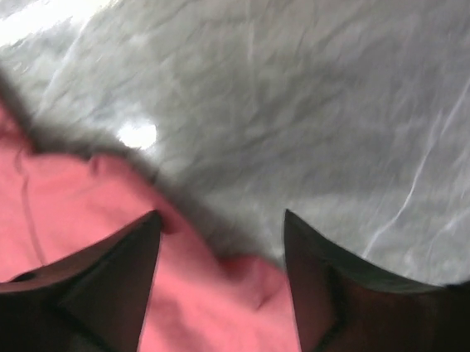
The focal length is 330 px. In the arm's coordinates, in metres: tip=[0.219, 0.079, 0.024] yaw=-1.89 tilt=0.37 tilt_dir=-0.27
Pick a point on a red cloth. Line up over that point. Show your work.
Red cloth: pixel (219, 323)
Where the gripper would land: (222, 200)
Offset right in the picture ~ -0.004 m
Offset up in the picture ~ -0.092 m
Picture right, in the arm's axes = (cos(yaw), sin(yaw)) = (cos(-1.89), sin(-1.89)) = (-0.314, -0.949)
Picture up, in the arm's axes = (-sin(yaw), cos(yaw)) = (0.949, -0.314)
Move = offset right * picture right + offset up * picture up = -0.004 * (-0.314, -0.949) + (-0.092) * (0.949, -0.314) = (-0.086, 0.033) m
Target = tip + move = (0.219, 0.079) + (-0.086, 0.033) = (0.133, 0.112) m
Length of the move = sqrt((-0.086)**2 + 0.033**2) = 0.092 m
Lined up before the move (within 0.02 m)? 0.092 >= 0.02, so no
